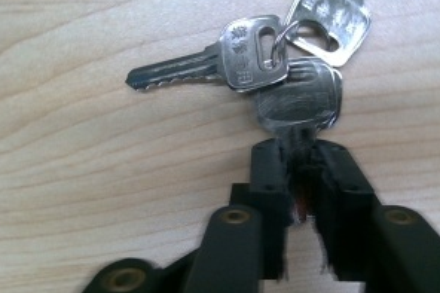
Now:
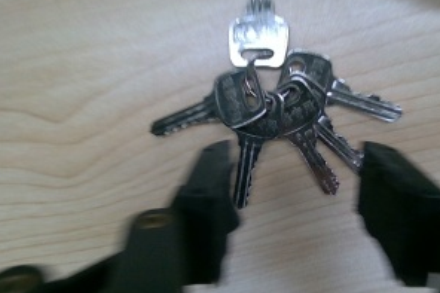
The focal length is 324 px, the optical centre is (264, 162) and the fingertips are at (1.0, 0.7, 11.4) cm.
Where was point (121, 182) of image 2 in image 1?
[52, 157]
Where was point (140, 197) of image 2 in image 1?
[78, 178]
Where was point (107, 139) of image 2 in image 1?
[37, 98]
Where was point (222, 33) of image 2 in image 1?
out of view
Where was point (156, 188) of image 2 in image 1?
[100, 169]
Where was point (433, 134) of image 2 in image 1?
out of view
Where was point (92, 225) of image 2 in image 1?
[12, 209]
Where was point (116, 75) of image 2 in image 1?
[55, 13]
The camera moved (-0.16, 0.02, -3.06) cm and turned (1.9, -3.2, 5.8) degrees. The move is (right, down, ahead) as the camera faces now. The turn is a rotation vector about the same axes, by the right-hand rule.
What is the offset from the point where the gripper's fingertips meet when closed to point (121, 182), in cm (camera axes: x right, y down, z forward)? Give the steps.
In image 1: (52, 157)
Lens distortion: small
With the camera's turn undone = (52, 157) rotated by (-1.9, 3.2, -5.8) degrees = (78, 188)
Shift in x = 78 - 121 = -43 px
Pixels from centre = 78 - 264 = -186 px
Depth = (focal length · move right - pixels from centre · move ahead) / shift = (324 · (-0.16) - (-186) · (-3.06)) / (-43) = (-51.84 - 569.16) / (-43) = -621 / (-43) = 14.4 cm
Right of the camera = (x - centre x) · depth / focal length = (121 - 264) · 14.4 / 324 = -6.4 cm
Down from the camera = (y - centre y) · depth / focal length = (182 - 162) · 14.4 / 324 = 0.9 cm
From the fingertips = (right, down, depth) - fingertips = (-6.4, 0.9, 14.4) - (1.0, 0.7, 11.4) = (-7.4, 0.2, 3.0) cm
Would the fingertips close on that exact spot? no
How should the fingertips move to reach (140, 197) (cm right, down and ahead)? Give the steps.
In image 1: (78, 178)
Lens distortion: small
With the camera's turn undone = (78, 178) rotated by (-1.9, 3.2, -5.8) degrees = (104, 205)
Shift in x = 104 - 140 = -36 px
Pixels from centre = 104 - 264 = -160 px
Depth = (focal length · move right - pixels from centre · move ahead) / shift = (324 · (-0.16) - (-160) · (-3.06)) / (-36) = (-51.84 - 489.6) / (-36) = -541.44 / (-36) = 15.0 cm
Right of the camera = (x - centre x) · depth / focal length = (140 - 264) · 15.0 / 324 = -5.7 cm
Down from the camera = (y - centre y) · depth / focal length = (197 - 162) · 15.0 / 324 = 1.6 cm
From the fingertips = (right, down, depth) - fingertips = (-5.7, 1.6, 15.0) - (1.0, 0.7, 11.4) = (-6.7, 0.9, 3.6) cm
Would the fingertips close on that exact spot? no
